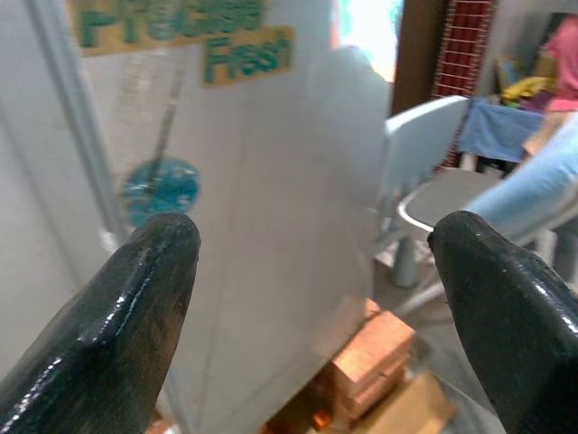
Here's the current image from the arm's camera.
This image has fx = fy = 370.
Roughly how far is pixel x=540, y=316 from pixel x=176, y=256 in the actual scene? Answer in cm.
7.1
How far is pixel x=69, y=78 from me, looking through this camera? Answer in cm.
27.3
Next, the distance between pixel x=152, y=348 and pixel x=89, y=130. Answer in cm.
27.3
distance from pixel x=300, y=121 to pixel x=69, y=78? Answer in cm.
25.1
I'm trying to figure out if pixel x=300, y=121 or pixel x=200, y=206 is closer to the camera. Which?
pixel x=200, y=206
I want to know how far pixel x=89, y=130 is from the camera. Answer in cm.
29.2
